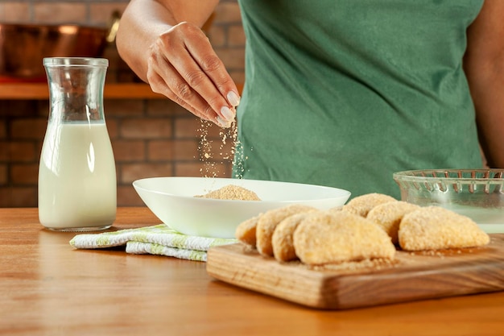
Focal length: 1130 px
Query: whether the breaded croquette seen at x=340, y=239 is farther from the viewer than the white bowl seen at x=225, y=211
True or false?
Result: False.
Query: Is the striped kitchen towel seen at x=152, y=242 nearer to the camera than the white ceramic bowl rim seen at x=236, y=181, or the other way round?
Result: striped kitchen towel
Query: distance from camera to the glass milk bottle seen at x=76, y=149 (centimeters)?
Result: 139.5
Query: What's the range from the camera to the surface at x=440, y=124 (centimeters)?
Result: 182.0
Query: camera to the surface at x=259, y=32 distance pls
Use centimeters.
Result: 184.0
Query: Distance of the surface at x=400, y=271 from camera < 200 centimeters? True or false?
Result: True.
